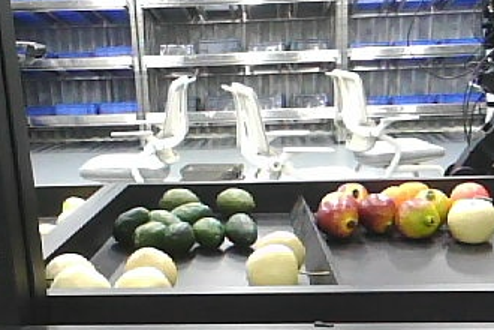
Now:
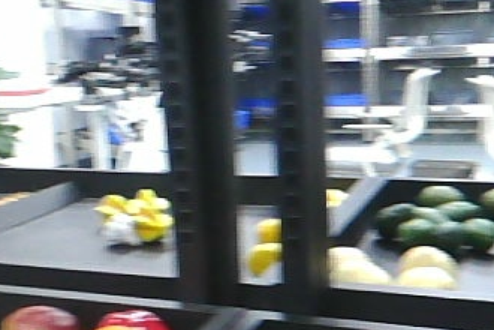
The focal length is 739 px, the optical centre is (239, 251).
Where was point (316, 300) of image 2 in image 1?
[26, 310]
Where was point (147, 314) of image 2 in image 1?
out of view
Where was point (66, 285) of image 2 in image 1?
out of view
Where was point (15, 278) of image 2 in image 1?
out of view
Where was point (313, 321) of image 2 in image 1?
out of view
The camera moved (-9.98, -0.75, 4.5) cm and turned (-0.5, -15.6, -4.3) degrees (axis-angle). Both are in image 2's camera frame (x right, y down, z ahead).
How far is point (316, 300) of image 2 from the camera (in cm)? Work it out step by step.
In image 1: (26, 310)
Lens distortion: small
Without the rotation = (26, 310) rotated by (0.5, 15.6, 4.3) degrees = (229, 293)
Shift in x = 229 − 316 = -87 px
Pixels from centre = 229 − 239 = -10 px
Depth = (focal length × move right − pixels from centre × move ahead) ÷ shift = (739 × (-9.98) − (-10) × 4.5) ÷ (-87) = (-7375.22 − (-45)) ÷ (-87) = -7330.22 ÷ (-87) = 84.3 cm
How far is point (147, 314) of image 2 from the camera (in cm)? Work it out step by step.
In image 1: out of view, so can't triangulate
Depth ≈ 86.1 cm
